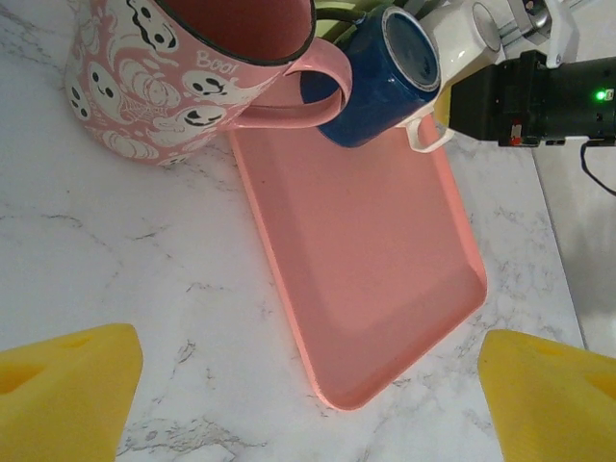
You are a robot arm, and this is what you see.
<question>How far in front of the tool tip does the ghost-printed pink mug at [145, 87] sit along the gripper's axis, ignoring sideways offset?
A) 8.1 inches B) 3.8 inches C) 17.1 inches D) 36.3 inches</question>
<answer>B)</answer>
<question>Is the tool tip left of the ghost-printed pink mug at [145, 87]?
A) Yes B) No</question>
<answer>B)</answer>
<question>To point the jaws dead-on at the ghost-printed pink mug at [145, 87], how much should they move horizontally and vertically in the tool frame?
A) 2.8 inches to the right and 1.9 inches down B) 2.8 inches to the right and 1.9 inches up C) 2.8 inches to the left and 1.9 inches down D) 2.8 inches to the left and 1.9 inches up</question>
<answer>D)</answer>
